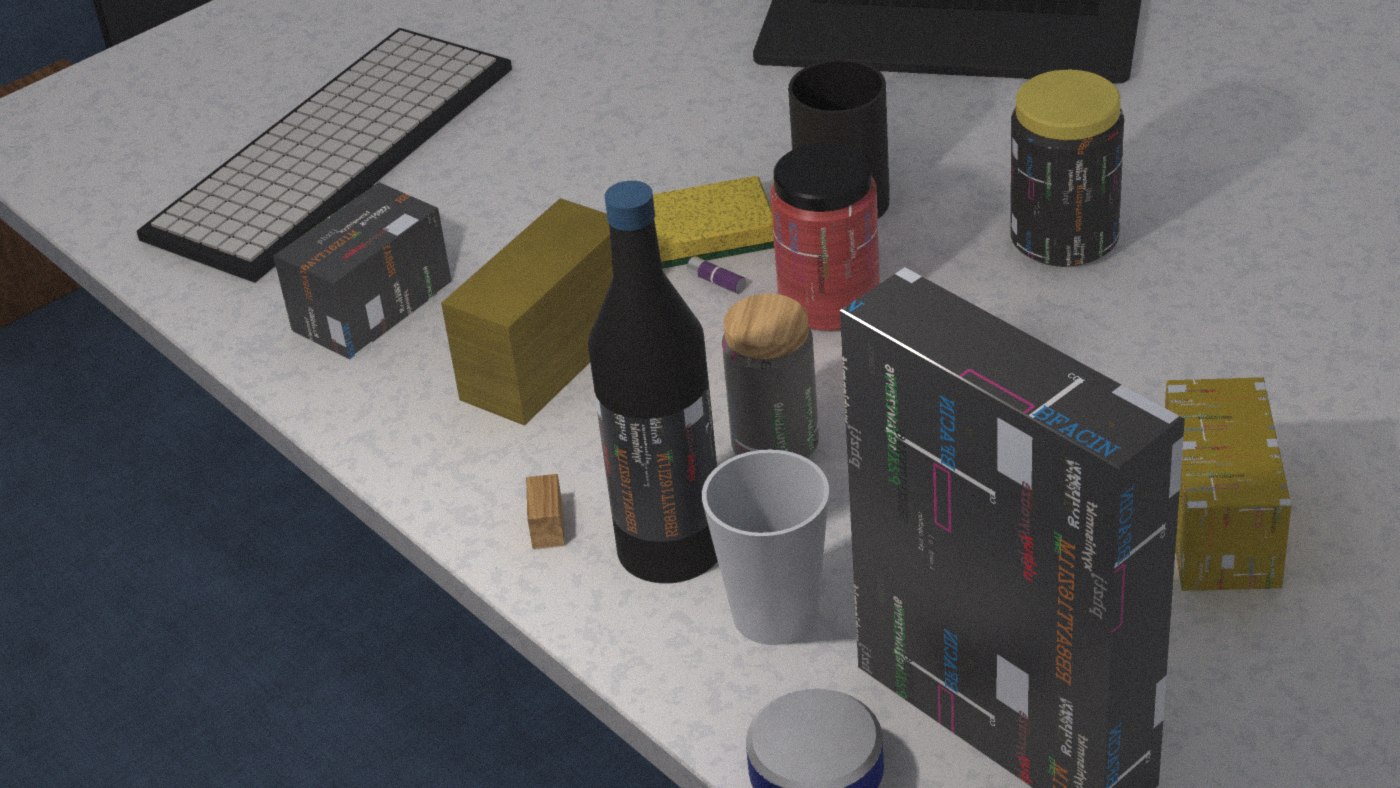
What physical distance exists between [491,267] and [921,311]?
502 mm

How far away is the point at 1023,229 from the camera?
185.0 cm

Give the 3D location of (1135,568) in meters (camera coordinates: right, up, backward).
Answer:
(0.240, -0.096, -1.296)

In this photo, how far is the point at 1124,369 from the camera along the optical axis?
1756 mm

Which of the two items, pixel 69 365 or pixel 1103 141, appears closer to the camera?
pixel 1103 141

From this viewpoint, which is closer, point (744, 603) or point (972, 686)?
point (972, 686)

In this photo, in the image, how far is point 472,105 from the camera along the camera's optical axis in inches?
82.92

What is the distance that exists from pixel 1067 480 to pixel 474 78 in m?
0.991

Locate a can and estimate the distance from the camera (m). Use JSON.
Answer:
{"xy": [815, 742], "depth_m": 1.453}

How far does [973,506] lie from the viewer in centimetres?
135.1

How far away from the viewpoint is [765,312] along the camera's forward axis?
1.649 m

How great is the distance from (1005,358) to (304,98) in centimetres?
101.6

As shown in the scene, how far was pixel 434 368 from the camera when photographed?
1822 mm

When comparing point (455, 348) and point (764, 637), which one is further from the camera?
point (455, 348)

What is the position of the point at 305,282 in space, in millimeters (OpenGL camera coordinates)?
(-305, 86, -1815)

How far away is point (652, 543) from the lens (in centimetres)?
159.7

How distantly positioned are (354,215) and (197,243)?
0.174 m

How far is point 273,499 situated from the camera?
2.697m
